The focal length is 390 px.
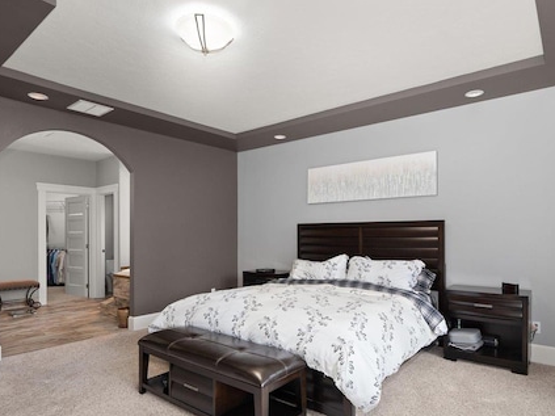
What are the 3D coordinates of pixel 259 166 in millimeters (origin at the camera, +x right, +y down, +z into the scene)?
(-266, -618, 5991)

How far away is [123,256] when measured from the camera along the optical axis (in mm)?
7287

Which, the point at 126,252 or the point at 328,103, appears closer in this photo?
the point at 328,103

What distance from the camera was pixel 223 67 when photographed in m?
3.40

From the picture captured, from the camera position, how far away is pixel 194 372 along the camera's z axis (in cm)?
246

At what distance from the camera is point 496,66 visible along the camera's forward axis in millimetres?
3273

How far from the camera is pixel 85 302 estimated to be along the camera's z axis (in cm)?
698

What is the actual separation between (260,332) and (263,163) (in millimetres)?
3599

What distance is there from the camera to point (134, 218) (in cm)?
491

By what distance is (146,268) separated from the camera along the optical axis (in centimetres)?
501

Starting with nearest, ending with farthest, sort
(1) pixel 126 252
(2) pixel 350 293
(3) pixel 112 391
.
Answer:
(3) pixel 112 391
(2) pixel 350 293
(1) pixel 126 252

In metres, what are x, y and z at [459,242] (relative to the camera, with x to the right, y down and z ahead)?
(1.90, 0.36, 3.95)

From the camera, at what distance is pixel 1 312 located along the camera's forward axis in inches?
236

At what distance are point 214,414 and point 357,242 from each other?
9.23 ft

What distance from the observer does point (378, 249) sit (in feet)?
14.7

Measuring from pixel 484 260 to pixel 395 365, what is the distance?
1.80 metres

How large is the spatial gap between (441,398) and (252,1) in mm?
2953

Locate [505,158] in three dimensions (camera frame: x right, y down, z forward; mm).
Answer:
(2219, -475, 3715)

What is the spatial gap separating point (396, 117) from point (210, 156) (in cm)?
277

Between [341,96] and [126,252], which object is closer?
[341,96]

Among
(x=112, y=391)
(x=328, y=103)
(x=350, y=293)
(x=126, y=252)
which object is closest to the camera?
(x=112, y=391)

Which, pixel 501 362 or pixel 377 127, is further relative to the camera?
pixel 377 127

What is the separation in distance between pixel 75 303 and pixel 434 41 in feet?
22.2
